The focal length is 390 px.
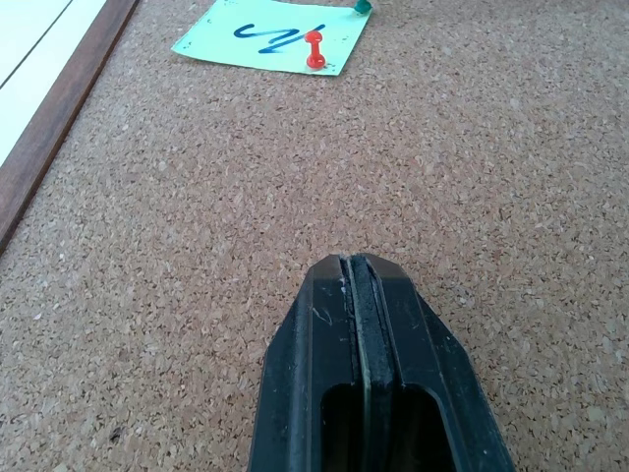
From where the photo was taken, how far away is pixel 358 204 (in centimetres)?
12.0

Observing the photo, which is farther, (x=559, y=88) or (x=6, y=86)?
(x=6, y=86)

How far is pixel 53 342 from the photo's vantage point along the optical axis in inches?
4.17

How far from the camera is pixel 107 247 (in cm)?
12.1

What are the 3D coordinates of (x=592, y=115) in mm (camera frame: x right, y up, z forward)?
(94, 41, 130)

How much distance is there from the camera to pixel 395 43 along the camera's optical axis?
16.3 cm

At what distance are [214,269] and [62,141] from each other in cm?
9.3

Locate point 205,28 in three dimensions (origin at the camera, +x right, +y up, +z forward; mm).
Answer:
(-52, 100, 184)

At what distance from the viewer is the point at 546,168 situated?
0.395ft

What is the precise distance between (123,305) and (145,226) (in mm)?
27

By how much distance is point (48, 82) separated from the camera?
189mm

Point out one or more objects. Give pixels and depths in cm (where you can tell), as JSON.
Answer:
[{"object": "red pushpin", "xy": [314, 50], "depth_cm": 15.5}, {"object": "green pin", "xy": [363, 7]}]

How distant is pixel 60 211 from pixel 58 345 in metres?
0.05

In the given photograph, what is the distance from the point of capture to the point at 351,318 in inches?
2.75

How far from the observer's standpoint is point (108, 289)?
113mm

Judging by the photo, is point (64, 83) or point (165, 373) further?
point (64, 83)

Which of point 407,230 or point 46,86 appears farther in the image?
point 46,86

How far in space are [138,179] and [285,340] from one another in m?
0.09
